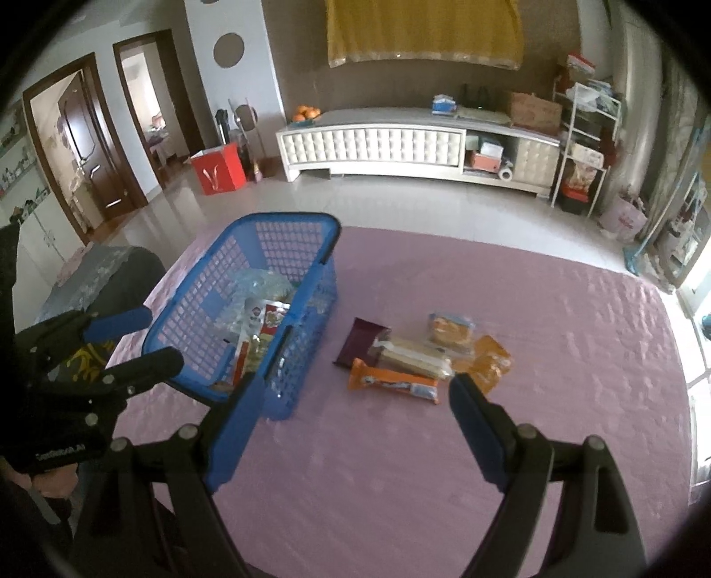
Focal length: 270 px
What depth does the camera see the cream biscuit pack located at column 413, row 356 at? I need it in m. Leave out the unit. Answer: 0.319
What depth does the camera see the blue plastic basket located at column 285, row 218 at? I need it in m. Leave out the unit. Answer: 0.359
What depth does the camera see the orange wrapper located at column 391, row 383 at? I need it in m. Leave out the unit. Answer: 0.294
